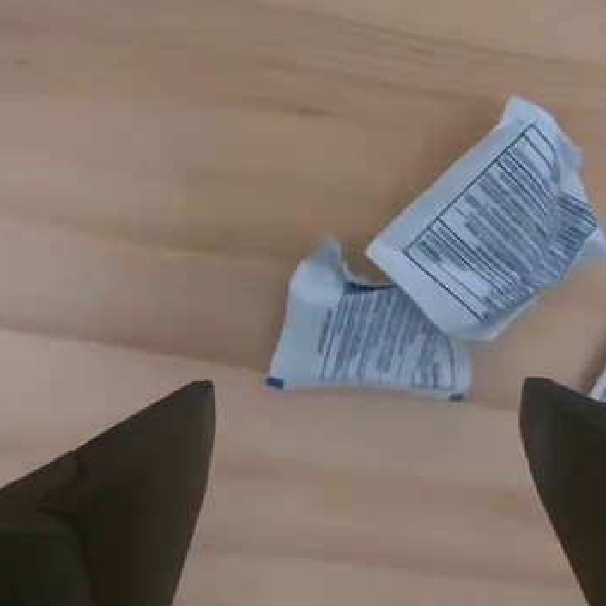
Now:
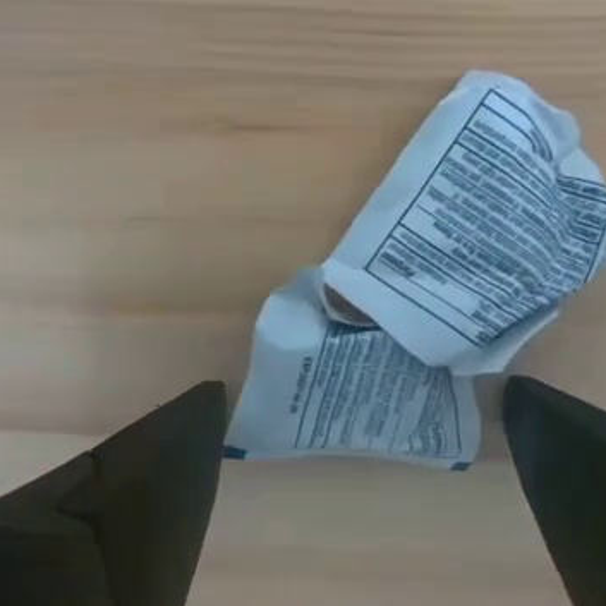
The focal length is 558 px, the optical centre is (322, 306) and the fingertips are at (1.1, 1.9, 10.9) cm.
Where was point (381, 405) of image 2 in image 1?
[388, 347]
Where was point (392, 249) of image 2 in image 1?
[428, 239]
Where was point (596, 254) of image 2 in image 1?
[573, 259]
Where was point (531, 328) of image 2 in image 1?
[518, 309]
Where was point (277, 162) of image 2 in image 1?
[328, 145]
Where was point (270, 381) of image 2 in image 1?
[300, 328]
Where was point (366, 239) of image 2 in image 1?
[409, 228]
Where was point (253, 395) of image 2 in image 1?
[288, 339]
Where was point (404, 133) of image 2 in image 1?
[447, 142]
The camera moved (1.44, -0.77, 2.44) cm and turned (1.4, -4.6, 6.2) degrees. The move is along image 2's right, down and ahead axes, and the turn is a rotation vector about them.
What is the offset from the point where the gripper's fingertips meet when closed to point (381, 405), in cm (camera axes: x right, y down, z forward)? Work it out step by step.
Same point in image 1: (388, 347)
Lens distortion: small
Corrected for the turn = (388, 347) rotated by (-1.4, 4.6, -6.2) degrees = (439, 351)
Shift in x = 439 - 381 = 58 px
Pixels from centre = 439 - 322 = 117 px
Depth = (focal length * move right - pixels from centre * move ahead) / shift = (558 * 1.44 - 117 * 2.44) / 58 = (803.52 - 285.48) / 58 = 518.04 / 58 = 8.9 cm
Right of the camera = (x - centre x) * depth / focal length = (381 - 322) * 8.9 / 558 = 0.9 cm
Down from the camera = (y - centre y) * depth / focal length = (405 - 306) * 8.9 / 558 = 1.6 cm
Offset = (right, down, depth) - fingertips = (0.9, 1.6, 8.9) - (1.1, 1.9, 10.9) = (-0.2, -0.3, -2.0) cm
Is that point where the fingertips would close? yes
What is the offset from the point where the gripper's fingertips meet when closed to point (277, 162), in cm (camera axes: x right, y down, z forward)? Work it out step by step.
Same point in image 1: (328, 145)
Lens distortion: small
Corrected for the turn = (328, 145) rotated by (-1.4, 4.6, -6.2) degrees = (356, 157)
Shift in x = 356 - 277 = 79 px
Pixels from centre = 356 - 322 = 34 px
Depth = (focal length * move right - pixels from centre * move ahead) / shift = (558 * 1.44 - 34 * 2.44) / 79 = (803.52 - 82.96) / 79 = 720.56 / 79 = 9.1 cm
Right of the camera = (x - centre x) * depth / focal length = (277 - 322) * 9.1 / 558 = -0.7 cm
Down from the camera = (y - centre y) * depth / focal length = (162 - 306) * 9.1 / 558 = -2.3 cm
Offset = (right, down, depth) - fingertips = (-0.7, -2.3, 9.1) - (1.1, 1.9, 10.9) = (-1.8, -4.2, -1.8) cm
Is that point where the fingertips would close? no
